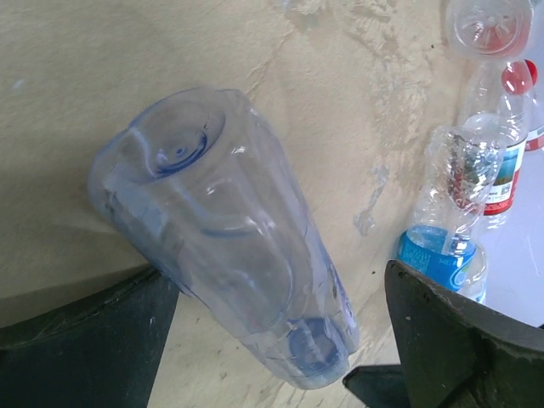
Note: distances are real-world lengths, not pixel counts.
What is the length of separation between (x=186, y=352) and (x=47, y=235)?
0.300 feet

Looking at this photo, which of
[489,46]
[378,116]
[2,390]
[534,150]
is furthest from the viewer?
[534,150]

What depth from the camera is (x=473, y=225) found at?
345 mm

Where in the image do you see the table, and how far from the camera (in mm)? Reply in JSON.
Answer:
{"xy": [35, 76], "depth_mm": 104}

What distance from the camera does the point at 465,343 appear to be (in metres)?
0.07

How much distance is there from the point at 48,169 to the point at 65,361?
0.195ft

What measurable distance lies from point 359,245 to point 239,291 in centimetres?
16.8

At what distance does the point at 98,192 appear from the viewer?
0.12 metres

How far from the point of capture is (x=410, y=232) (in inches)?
13.43

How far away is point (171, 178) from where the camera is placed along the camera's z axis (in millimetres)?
118

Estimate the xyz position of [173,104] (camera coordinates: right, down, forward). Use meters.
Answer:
(-0.035, -0.035, 0.133)

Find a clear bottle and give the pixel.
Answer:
(223, 230)

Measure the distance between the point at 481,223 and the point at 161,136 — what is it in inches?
14.61

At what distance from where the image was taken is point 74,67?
10.9cm

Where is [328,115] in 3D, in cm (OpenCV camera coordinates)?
(3.2, -4.9, 20.2)

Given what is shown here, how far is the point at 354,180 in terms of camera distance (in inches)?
9.67

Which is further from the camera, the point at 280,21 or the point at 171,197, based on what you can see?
the point at 280,21

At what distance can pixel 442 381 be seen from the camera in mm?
87

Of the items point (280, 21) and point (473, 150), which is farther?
point (473, 150)
